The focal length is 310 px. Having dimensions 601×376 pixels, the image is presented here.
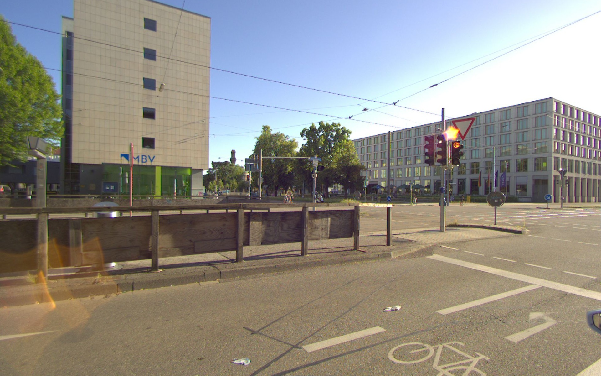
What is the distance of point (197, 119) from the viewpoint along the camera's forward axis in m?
38.5

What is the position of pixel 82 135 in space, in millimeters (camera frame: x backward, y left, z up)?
(-32579, 23322, 5558)

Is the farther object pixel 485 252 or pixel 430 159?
pixel 430 159

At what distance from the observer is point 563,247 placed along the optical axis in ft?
28.2

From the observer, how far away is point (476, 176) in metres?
77.6

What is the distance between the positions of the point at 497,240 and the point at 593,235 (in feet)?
15.5

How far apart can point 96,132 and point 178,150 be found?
8434 millimetres

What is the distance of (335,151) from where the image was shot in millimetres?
64245

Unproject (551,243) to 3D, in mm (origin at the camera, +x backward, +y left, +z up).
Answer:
(-9007, -7254, -1492)

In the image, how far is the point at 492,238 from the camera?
959cm

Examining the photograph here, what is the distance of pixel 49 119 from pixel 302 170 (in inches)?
1944

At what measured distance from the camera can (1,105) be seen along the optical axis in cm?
2186

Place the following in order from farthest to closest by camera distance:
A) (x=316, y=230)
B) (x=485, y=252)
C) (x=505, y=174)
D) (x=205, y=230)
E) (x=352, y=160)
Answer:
(x=505, y=174) > (x=352, y=160) > (x=485, y=252) > (x=316, y=230) > (x=205, y=230)

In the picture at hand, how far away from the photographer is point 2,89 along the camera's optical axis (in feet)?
70.7

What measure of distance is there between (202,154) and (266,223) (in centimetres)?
3522

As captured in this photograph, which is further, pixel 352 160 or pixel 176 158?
pixel 352 160

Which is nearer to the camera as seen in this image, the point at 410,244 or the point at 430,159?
the point at 410,244

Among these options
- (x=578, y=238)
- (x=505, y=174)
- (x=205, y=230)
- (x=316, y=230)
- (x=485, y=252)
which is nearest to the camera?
(x=205, y=230)

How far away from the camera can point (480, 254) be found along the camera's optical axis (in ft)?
24.2

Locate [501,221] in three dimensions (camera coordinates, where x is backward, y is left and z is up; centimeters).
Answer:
(-1460, -943, -145)

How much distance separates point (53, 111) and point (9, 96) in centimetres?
608

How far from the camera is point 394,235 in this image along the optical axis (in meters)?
9.71

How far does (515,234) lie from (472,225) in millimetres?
2136
